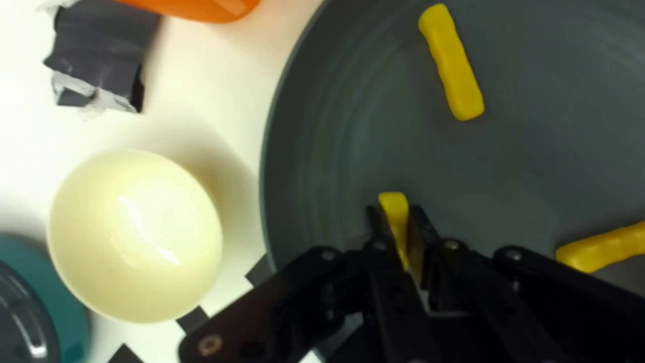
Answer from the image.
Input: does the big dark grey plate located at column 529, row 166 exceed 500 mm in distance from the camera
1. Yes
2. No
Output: 2.
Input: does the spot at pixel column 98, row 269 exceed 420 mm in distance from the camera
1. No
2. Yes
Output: 1.
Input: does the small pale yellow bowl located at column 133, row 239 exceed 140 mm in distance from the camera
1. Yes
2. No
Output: 1.
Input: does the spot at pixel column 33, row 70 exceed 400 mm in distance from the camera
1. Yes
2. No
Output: 2.
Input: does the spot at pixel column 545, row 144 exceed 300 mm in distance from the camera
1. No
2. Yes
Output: 1.
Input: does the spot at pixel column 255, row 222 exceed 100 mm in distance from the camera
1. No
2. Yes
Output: 2.
